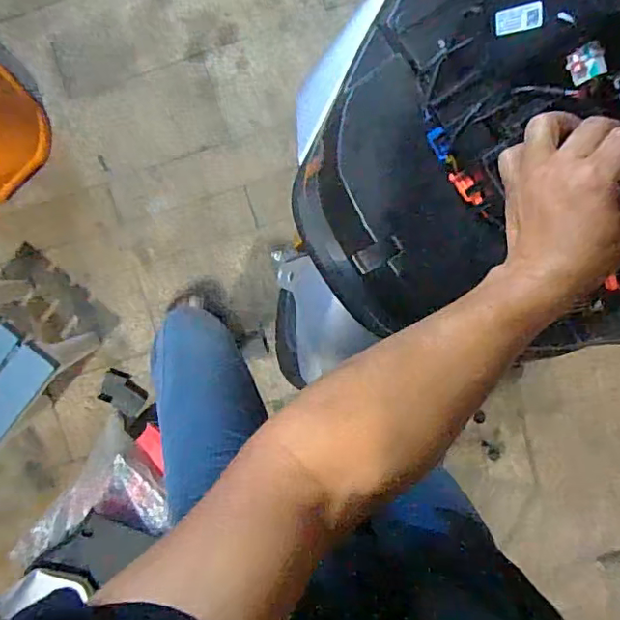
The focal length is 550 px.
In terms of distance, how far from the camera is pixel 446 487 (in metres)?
0.317

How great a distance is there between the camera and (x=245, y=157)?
1.234 metres

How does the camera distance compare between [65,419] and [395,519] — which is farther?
[65,419]

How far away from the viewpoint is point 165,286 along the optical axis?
1.271m

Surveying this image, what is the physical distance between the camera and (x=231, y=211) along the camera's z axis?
1.248 m

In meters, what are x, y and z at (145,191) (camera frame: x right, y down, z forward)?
(-0.382, -0.273, 1.253)

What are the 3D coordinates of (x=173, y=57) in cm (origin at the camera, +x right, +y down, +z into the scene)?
(-30.6, -56.3, 121.0)

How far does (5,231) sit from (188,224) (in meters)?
0.458

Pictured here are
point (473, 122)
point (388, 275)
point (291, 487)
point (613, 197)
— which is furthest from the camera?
point (388, 275)

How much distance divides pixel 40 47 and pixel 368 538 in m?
1.351

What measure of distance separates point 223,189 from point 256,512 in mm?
1066

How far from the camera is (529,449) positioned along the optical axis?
1277mm

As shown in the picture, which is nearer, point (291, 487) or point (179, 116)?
point (291, 487)

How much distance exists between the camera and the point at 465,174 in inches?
17.95

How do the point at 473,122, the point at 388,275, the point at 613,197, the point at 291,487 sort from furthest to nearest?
1. the point at 388,275
2. the point at 473,122
3. the point at 613,197
4. the point at 291,487

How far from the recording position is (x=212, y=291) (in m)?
1.216

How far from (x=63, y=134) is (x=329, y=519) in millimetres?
1205

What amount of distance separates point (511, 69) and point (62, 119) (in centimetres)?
110.1

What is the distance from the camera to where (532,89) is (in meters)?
0.410

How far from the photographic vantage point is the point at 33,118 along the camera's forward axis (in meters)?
1.203

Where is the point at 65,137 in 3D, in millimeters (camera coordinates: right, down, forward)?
(-556, -391, 1221)

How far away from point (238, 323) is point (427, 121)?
83.4 centimetres

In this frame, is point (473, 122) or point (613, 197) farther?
point (473, 122)
